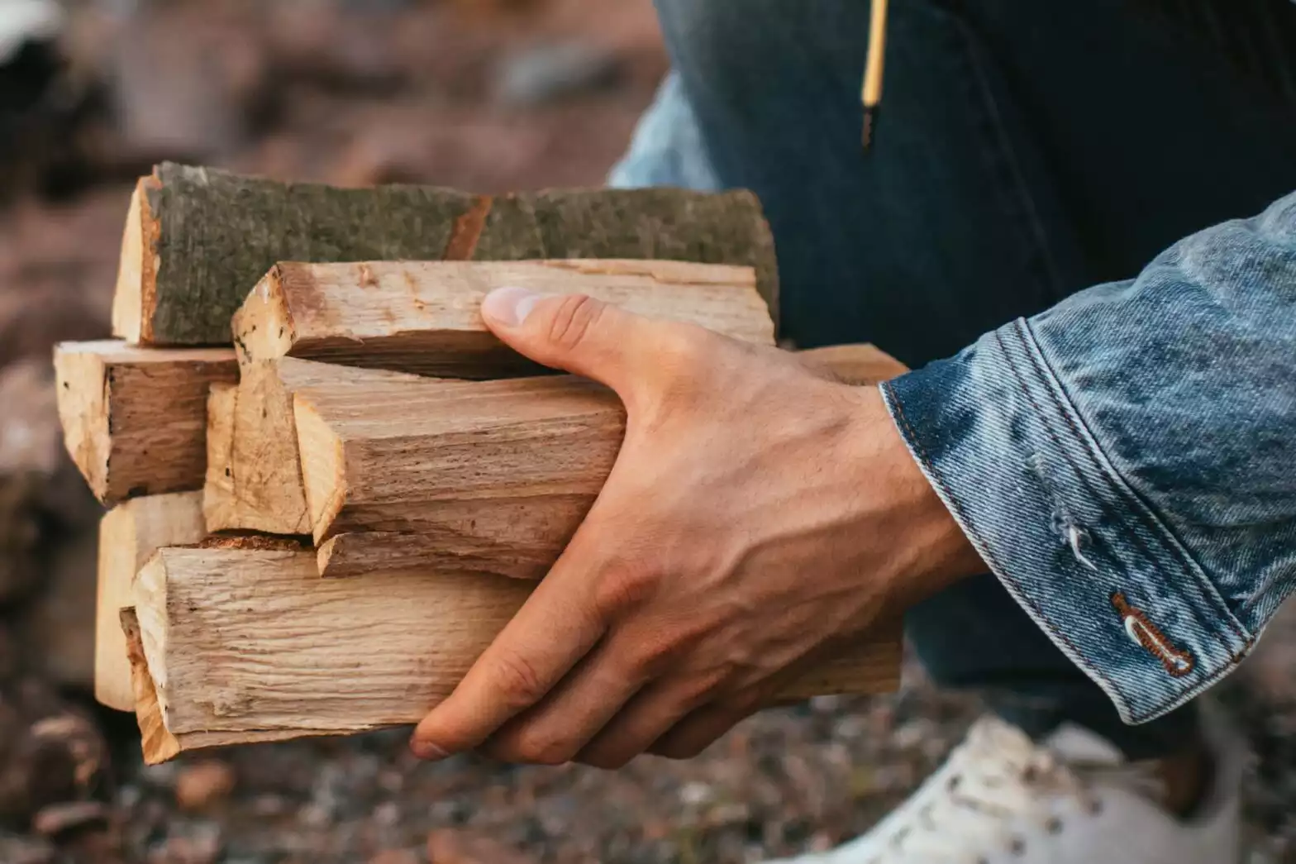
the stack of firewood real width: 220 mm
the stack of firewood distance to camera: 506 mm
